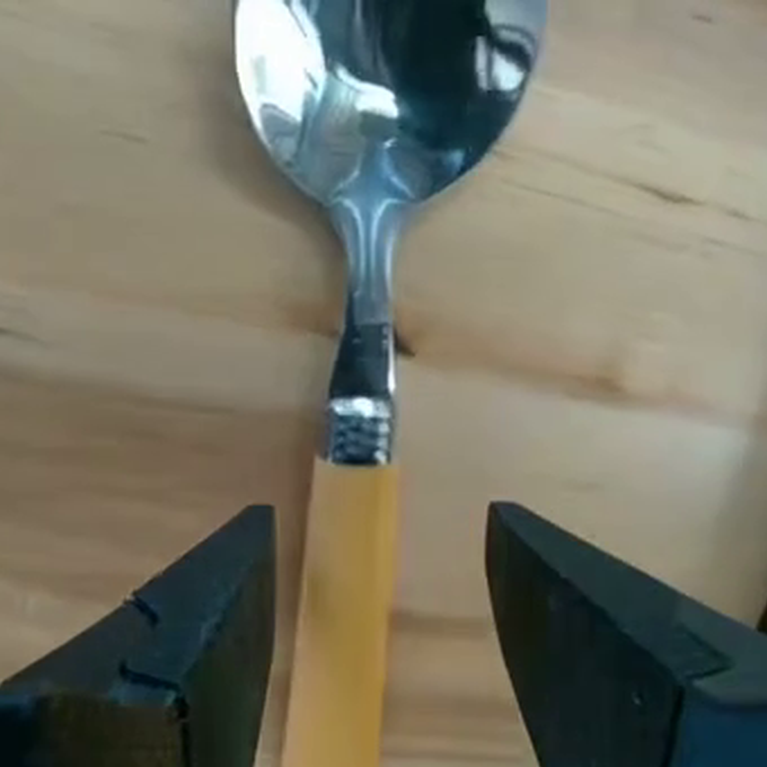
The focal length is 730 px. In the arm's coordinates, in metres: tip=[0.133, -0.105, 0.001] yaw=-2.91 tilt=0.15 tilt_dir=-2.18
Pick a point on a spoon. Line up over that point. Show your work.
Spoon: at (364, 138)
Where the gripper would land: (373, 505)
Error right in the picture ~ -0.002 m
Error up in the picture ~ 0.057 m
Picture right, in the arm's axes = (cos(yaw), sin(yaw)) = (cos(-2.91), sin(-2.91)) = (-0.973, -0.230)
Picture up, in the arm's axes = (-sin(yaw), cos(yaw)) = (0.230, -0.973)
Move = error right * picture right + error up * picture up = -0.002 * (-0.973, -0.230) + 0.057 * (0.230, -0.973) = (0.015, -0.055) m
New position = tip + move = (0.133, -0.105) + (0.015, -0.055) = (0.148, -0.160) m
Distance to move = sqrt(0.015**2 + (-0.055)**2) = 0.057 m
Lined up before moving (within 0.02 m)? 0.057 >= 0.02, so no
